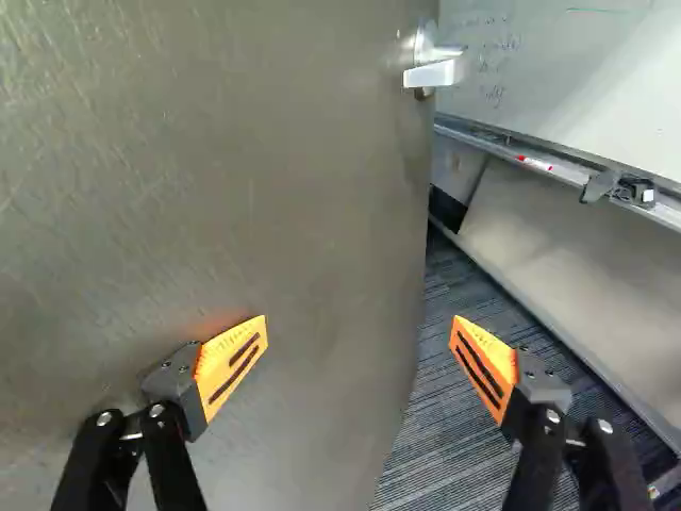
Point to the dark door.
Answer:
[245, 181]

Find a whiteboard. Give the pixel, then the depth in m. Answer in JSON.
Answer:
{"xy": [576, 76], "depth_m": 0.646}

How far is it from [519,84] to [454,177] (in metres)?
0.943

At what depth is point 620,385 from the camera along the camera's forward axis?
831 mm

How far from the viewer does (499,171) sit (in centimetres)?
116.9

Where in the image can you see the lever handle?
[431, 73]

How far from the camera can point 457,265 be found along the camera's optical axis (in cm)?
144.5

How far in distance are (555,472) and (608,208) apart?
3.397 feet

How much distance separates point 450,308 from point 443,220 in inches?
29.26

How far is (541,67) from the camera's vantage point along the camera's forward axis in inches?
28.56

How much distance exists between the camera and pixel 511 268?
1.219m

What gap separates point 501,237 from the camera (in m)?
1.242

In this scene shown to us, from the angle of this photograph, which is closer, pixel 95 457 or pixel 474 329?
pixel 95 457

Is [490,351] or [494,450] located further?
[494,450]

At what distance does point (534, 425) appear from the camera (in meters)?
0.099

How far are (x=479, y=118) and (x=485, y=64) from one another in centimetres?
17.7

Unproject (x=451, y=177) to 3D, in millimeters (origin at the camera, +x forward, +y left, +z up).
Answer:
(1772, -712, 615)

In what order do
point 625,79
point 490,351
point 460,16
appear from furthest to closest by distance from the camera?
point 460,16 → point 625,79 → point 490,351

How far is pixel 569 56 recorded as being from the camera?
0.645 meters

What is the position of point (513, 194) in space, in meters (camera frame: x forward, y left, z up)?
(1.120, -0.726, 0.314)
